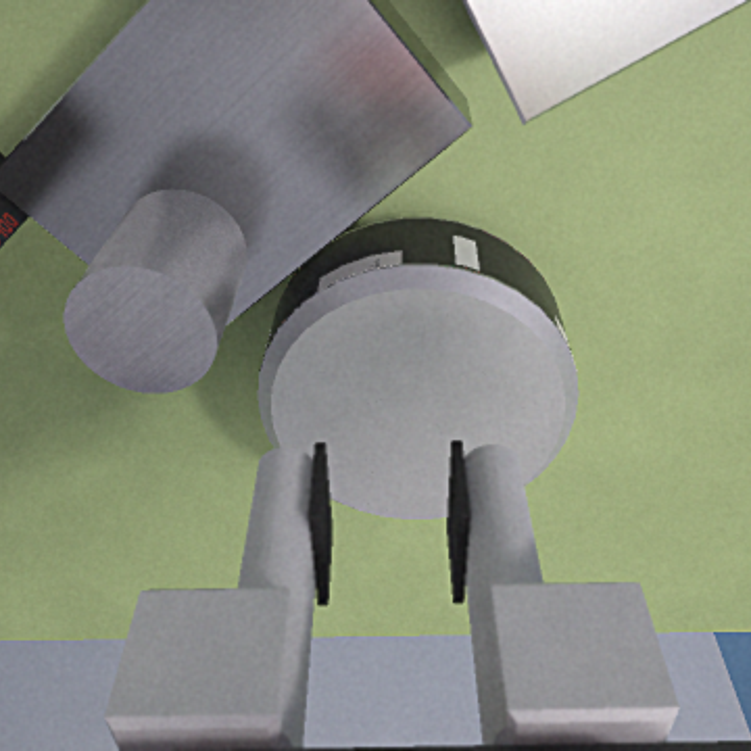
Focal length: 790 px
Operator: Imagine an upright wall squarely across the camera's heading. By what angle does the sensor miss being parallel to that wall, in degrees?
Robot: 54
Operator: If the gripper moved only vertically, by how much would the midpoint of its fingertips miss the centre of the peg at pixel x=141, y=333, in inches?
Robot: 2
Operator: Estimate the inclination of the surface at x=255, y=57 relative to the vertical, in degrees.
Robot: 90
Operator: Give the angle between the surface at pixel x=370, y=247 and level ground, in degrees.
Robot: 90
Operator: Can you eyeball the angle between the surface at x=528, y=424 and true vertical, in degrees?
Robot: 90
